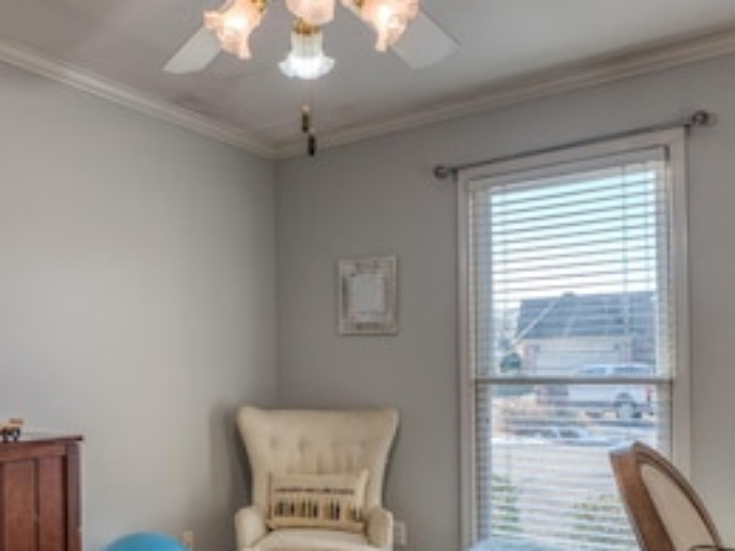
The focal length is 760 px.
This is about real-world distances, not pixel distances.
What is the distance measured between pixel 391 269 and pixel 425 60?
5.69 ft

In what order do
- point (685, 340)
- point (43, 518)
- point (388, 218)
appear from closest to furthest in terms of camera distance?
point (43, 518) < point (685, 340) < point (388, 218)

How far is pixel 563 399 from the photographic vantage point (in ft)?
11.7

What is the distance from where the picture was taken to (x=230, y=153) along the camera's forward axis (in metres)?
4.16

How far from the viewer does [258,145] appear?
4.32 metres

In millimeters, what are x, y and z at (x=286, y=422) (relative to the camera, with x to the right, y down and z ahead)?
(-425, 754, 3805)

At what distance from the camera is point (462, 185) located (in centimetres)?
391

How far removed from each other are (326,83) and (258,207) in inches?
39.0

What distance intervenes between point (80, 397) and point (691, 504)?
2468 mm

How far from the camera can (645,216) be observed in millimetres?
3510

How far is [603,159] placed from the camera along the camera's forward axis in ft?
11.8

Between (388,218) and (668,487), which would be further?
(388,218)

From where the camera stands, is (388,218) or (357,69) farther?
(388,218)

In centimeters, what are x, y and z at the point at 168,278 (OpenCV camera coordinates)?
(-99, 2, 363)

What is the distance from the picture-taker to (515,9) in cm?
302

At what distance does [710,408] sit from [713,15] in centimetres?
147

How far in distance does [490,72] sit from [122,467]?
236 centimetres

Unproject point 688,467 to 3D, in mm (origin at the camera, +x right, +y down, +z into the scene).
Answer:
(1242, 793, 3293)

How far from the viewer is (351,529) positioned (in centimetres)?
343

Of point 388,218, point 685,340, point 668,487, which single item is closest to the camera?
point 668,487

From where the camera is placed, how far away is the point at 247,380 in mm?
4095

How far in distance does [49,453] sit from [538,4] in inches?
91.0

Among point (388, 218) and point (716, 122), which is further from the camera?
point (388, 218)
